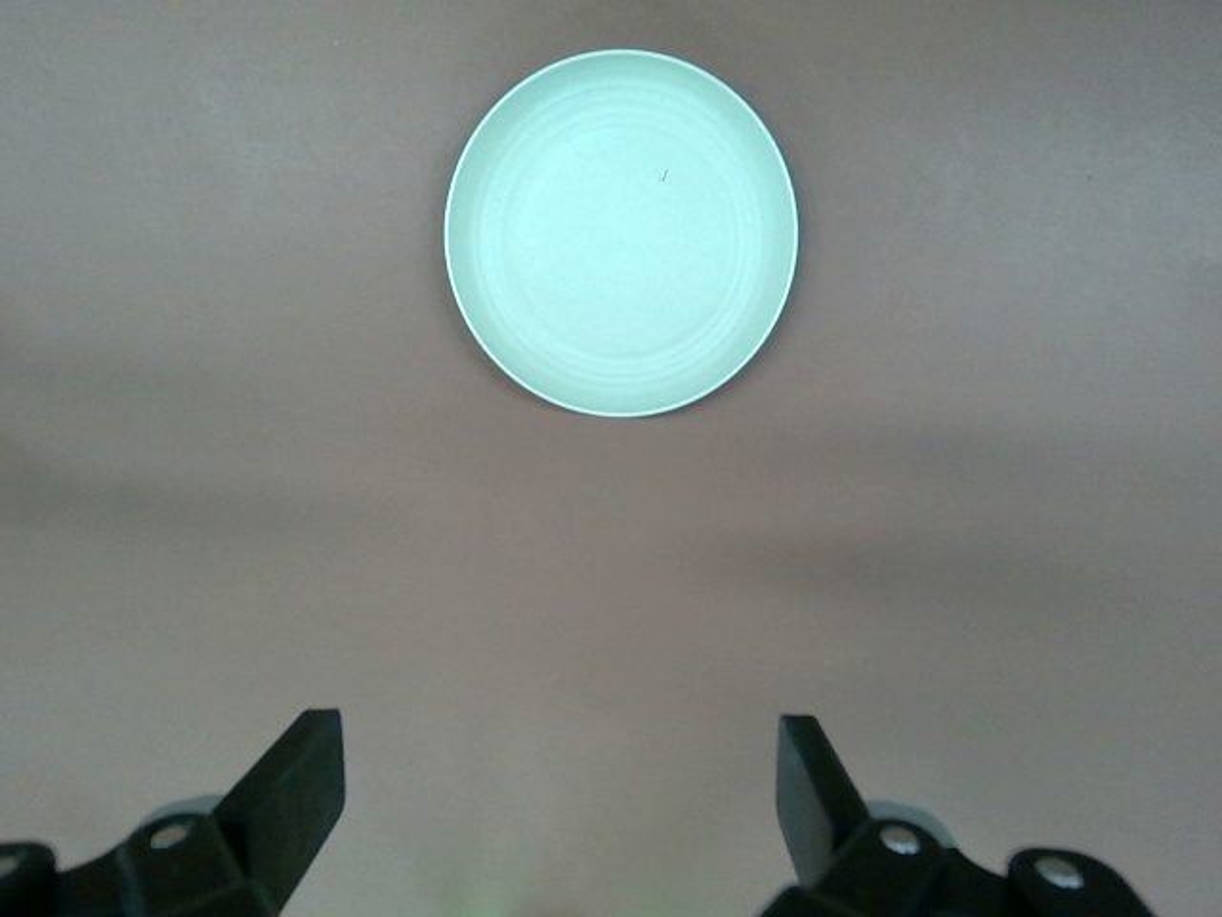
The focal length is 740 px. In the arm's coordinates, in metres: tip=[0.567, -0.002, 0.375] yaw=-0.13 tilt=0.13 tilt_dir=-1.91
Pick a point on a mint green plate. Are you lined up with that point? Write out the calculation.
Mint green plate: pixel (621, 211)
Going straight down, the gripper lands at: (609, 418)
Offset right in the picture ≈ 0.011 m
Offset up in the picture ≈ 0.140 m
Picture right, in the arm's axes = (cos(yaw), sin(yaw)) = (cos(-0.13), sin(-0.13)) = (0.992, -0.130)
Picture up, in the arm's axes = (-sin(yaw), cos(yaw)) = (0.130, 0.992)
Move = offset right × picture right + offset up × picture up = 0.011 × (0.992, -0.130) + 0.140 × (0.130, 0.992) = (0.029, 0.137) m
Goal = tip + move = (0.567, -0.002) + (0.029, 0.137) = (0.596, 0.135) m
Distance to move = √(0.029² + 0.137²) = 0.140 m
Lined up (within 0.02 m)? 0.140 ≥ 0.02, so no
